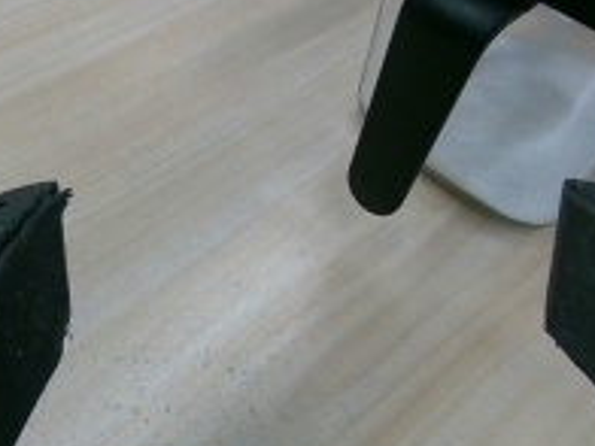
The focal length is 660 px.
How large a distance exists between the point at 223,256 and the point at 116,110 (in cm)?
6.1

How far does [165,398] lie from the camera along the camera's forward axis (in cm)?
14.7

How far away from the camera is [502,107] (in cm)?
16.2

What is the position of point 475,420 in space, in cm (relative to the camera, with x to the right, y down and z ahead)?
(4.0, 4.4, 15.5)

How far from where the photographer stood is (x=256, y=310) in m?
0.163

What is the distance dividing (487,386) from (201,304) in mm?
70

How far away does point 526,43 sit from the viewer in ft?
0.484

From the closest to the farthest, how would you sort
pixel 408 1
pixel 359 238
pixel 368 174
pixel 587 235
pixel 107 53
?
1. pixel 587 235
2. pixel 408 1
3. pixel 368 174
4. pixel 359 238
5. pixel 107 53

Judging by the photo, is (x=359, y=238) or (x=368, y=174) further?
(x=359, y=238)

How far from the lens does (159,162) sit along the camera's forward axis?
0.611 feet

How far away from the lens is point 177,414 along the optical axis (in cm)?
14.6

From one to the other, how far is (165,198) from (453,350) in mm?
84

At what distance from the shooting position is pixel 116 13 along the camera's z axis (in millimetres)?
222

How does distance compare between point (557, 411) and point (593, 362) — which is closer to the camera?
point (593, 362)

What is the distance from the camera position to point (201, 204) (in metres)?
0.180

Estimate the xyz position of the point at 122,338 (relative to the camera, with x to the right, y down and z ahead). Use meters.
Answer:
(-0.041, 0.027, 0.154)

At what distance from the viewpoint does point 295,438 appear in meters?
0.146

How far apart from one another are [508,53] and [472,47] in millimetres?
31

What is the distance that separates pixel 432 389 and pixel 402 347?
1.2cm

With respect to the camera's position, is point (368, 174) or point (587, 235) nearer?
point (587, 235)

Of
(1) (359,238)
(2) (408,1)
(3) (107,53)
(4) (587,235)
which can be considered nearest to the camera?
(4) (587,235)

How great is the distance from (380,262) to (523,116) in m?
0.051

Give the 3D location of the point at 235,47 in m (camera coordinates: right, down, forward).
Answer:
(-0.021, -0.060, 0.220)
